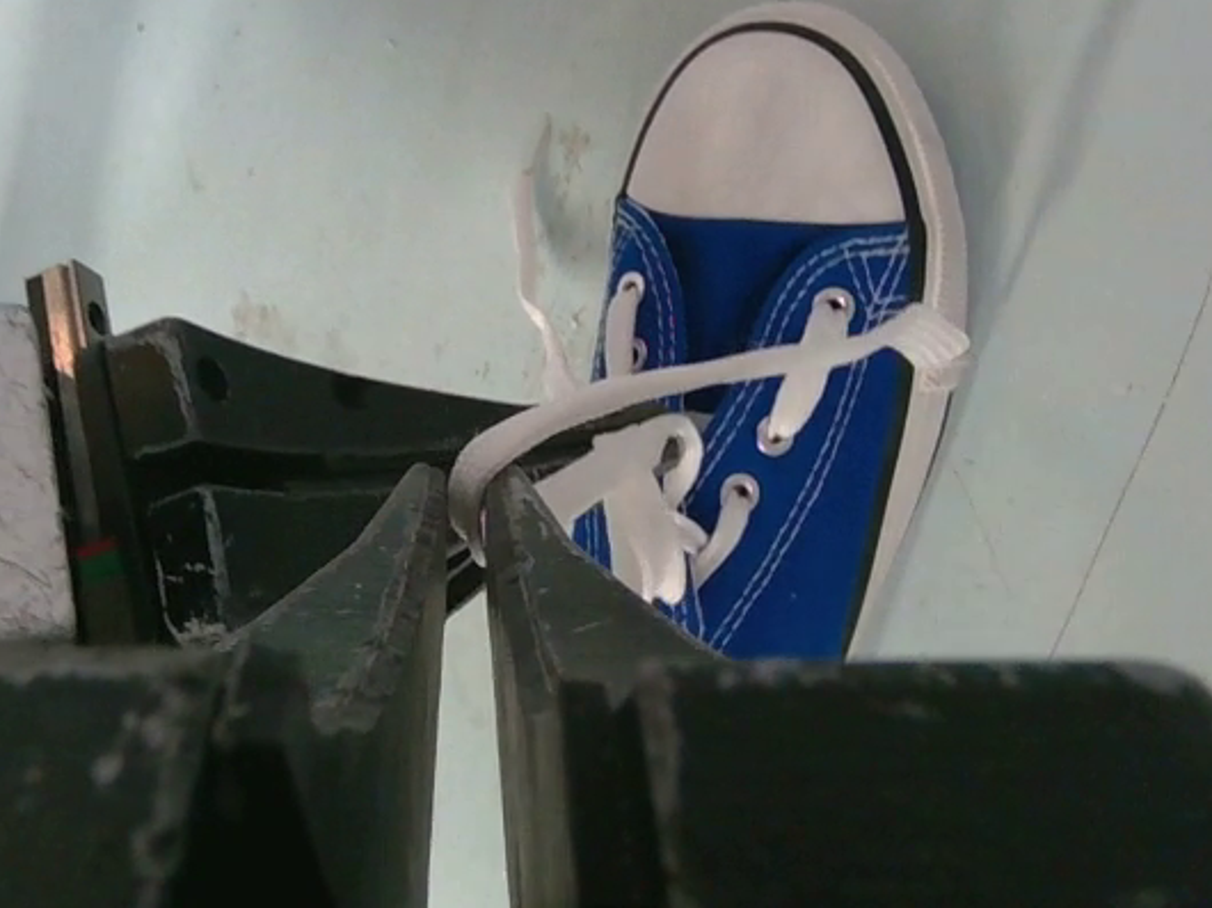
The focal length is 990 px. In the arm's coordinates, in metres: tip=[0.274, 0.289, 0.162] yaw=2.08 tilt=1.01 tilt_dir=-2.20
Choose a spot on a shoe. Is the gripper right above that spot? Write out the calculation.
Shoe: at (790, 259)
Spot straight below the gripper: (460, 488)
Gap right in the image ≈ 0.017 m
Gap up in the image ≈ 0.043 m
Image right, in the arm's axes = (cos(yaw), sin(yaw)) = (cos(2.08), sin(2.08)) = (-0.487, 0.873)
Image up, in the arm's axes = (-sin(yaw), cos(yaw)) = (-0.873, -0.487)
Move = gap right · image right + gap up · image up = 0.017 · (-0.487, 0.873) + 0.043 · (-0.873, -0.487) = (-0.046, -0.006) m
Goal = tip + move = (0.274, 0.289) + (-0.046, -0.006) = (0.228, 0.283) m
Length of the move = √((-0.046)² + (-0.006)²) = 0.046 m
Lined up (within 0.02 m)? 0.046 ≥ 0.02, so no
